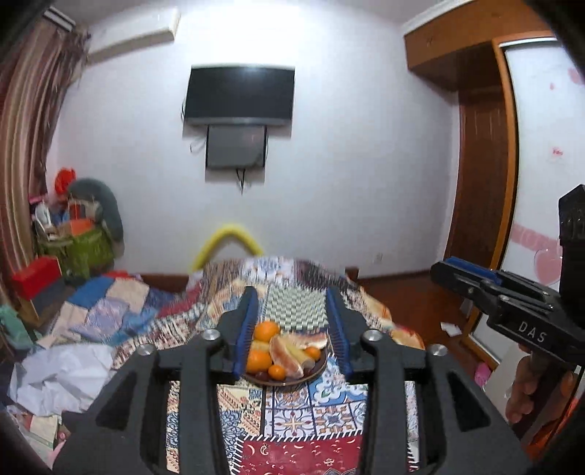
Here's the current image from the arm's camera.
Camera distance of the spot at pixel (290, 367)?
0.373 m

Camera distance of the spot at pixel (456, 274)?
0.129 m

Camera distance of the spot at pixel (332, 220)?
1.720 m

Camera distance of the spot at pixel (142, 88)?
1.108 m

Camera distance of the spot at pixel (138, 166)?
1.279 m

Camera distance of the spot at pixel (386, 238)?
1.882 m

